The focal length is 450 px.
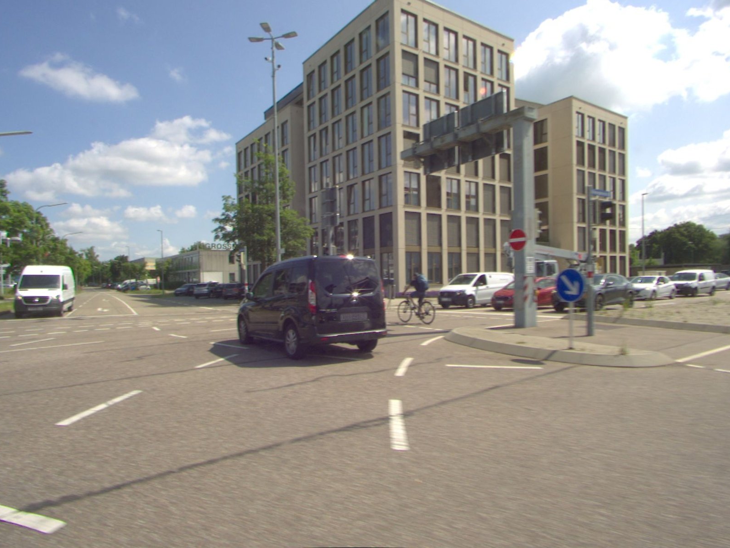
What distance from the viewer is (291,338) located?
27.1 ft

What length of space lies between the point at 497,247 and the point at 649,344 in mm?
39163

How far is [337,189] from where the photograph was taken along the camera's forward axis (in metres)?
22.3

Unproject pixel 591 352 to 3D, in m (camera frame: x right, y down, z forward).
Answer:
(4.16, 1.38, 8.33)

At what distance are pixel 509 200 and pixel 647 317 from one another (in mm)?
37262

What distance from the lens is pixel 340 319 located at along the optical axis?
24.6ft

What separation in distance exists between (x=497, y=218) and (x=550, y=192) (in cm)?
1601

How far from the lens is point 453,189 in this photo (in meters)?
45.0

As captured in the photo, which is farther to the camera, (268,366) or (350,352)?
(350,352)

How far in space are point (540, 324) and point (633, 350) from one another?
187 inches

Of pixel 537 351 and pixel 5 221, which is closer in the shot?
pixel 537 351

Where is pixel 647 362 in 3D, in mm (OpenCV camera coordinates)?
(4685, 1416, 7550)

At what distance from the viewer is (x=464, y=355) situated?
8.87 metres

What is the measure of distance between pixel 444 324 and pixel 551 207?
5099 cm

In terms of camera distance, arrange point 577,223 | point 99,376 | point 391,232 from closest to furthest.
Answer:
point 99,376 < point 391,232 < point 577,223

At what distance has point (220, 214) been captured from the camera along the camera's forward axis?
113ft

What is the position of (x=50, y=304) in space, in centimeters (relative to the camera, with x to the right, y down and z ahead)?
(-1567, 148, 2184)

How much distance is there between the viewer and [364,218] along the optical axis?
44.6 metres

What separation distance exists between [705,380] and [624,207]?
67.4m

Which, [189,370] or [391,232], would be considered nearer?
[189,370]

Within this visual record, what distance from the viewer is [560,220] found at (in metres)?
58.6

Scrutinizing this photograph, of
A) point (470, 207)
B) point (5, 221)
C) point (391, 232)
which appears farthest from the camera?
point (470, 207)

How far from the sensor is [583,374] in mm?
7308
